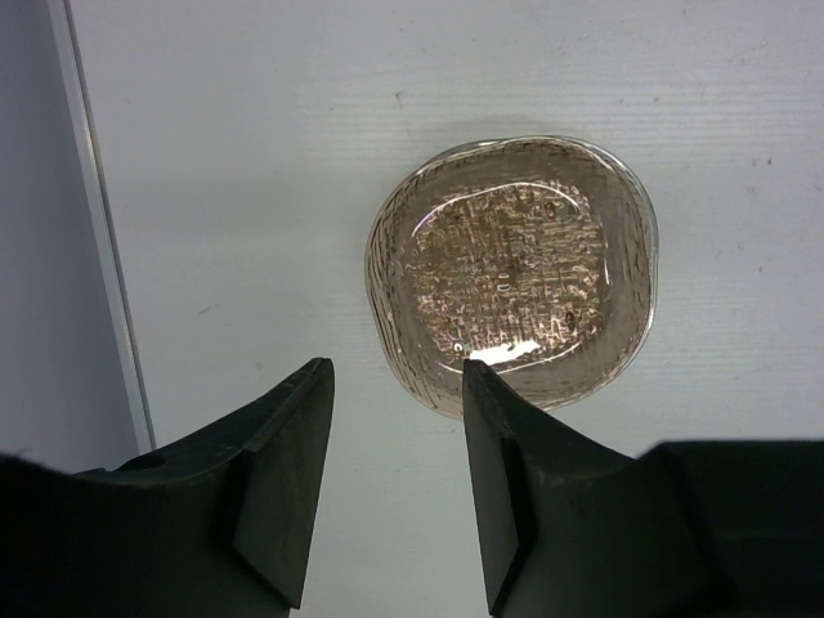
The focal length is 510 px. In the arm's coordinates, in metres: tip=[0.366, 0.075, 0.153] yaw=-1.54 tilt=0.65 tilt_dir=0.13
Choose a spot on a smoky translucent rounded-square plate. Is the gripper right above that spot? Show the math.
Smoky translucent rounded-square plate: pixel (513, 250)
Going straight down, the gripper lands at: (424, 287)
Offset right in the image ≈ 0.049 m
Offset up in the image ≈ 0.021 m
Image right, in the arm's axes = (cos(yaw), sin(yaw)) = (cos(-1.54), sin(-1.54)) = (0.031, -1.000)
Image up, in the arm's axes = (-sin(yaw), cos(yaw)) = (1.000, 0.031)
Move = offset right × image right + offset up × image up = 0.049 × (0.031, -1.000) + 0.021 × (1.000, 0.031) = (0.023, -0.048) m
New position = tip + move = (0.366, 0.075) + (0.023, -0.048) = (0.389, 0.027) m
Distance to move = √(0.023² + (-0.048)²) = 0.053 m
Lined up (within 0.02 m)? 0.053 ≥ 0.02, so no
